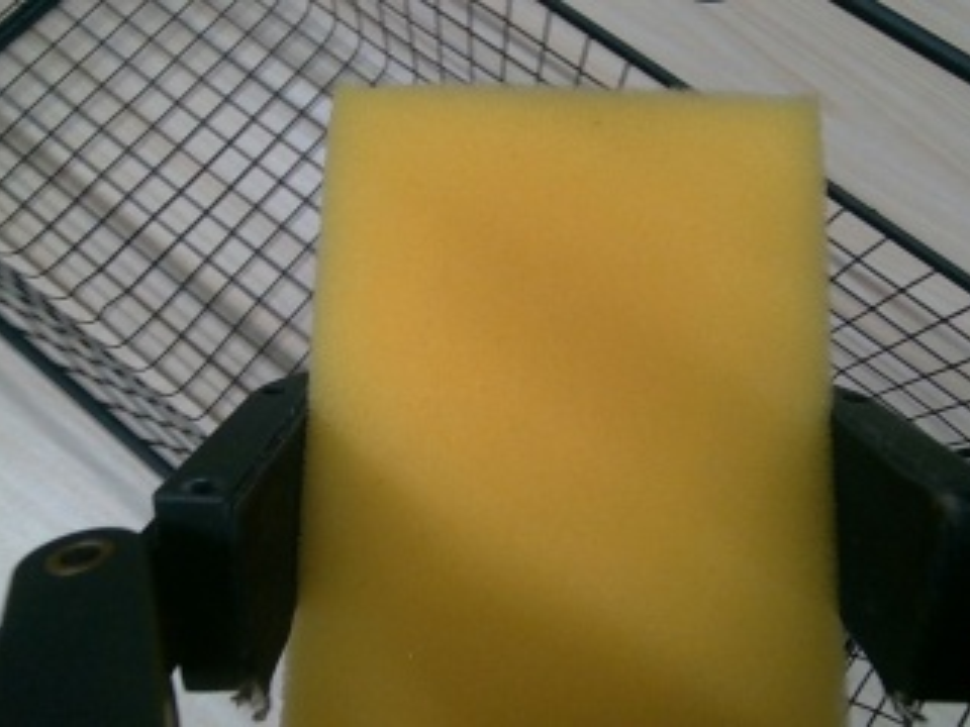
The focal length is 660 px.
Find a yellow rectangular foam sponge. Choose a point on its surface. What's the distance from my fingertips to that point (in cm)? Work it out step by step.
Where the fingertips would meet: at (539, 401), depth ≈ 11.2 cm
Yellow rectangular foam sponge: at (568, 410), depth ≈ 8.2 cm
Ahead = object depth - fingertip depth = 8.2 - 11.2 = -3.0 cm
Right of the fingertips ≈ 0.1 cm
Down from the fingertips ≈ -0.1 cm
Distance = √(ahead² + right² + down²) = √((-3.0)² + 0.1² + (-0.1)²) = 3.0 cm
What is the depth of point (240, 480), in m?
0.066
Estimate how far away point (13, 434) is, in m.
0.213
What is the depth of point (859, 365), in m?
0.220
